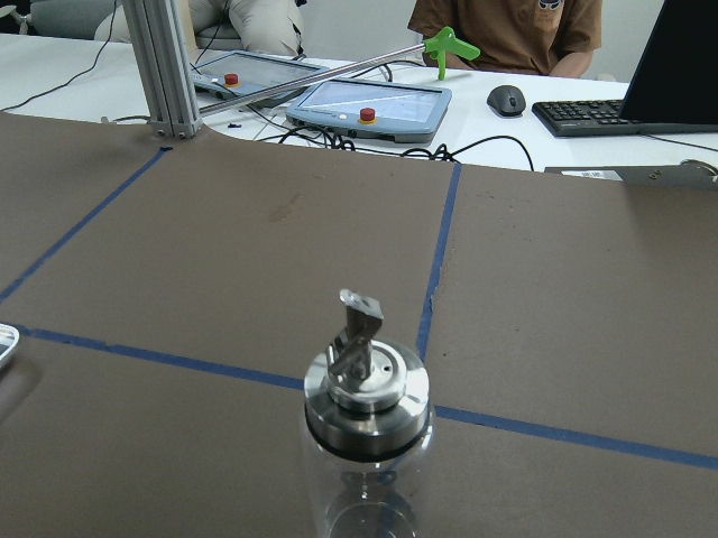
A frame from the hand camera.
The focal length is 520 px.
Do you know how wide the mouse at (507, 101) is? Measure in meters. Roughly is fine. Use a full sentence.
The mouse at (507, 101) is approximately 0.08 m in width.
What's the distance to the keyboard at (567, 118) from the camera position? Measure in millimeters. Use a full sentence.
From the viewpoint of this photo, the keyboard at (567, 118) is 1014 mm away.
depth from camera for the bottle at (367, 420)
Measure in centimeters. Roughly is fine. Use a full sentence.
The z-distance from the camera to the bottle at (367, 420) is 20 cm.
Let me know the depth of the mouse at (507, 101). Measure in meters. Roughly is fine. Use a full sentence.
Seen from the camera, the mouse at (507, 101) lies at a depth of 1.07 m.
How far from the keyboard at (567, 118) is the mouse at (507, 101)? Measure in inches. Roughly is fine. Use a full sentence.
The 3D distance between the mouse at (507, 101) and the keyboard at (567, 118) comes to 5 in.
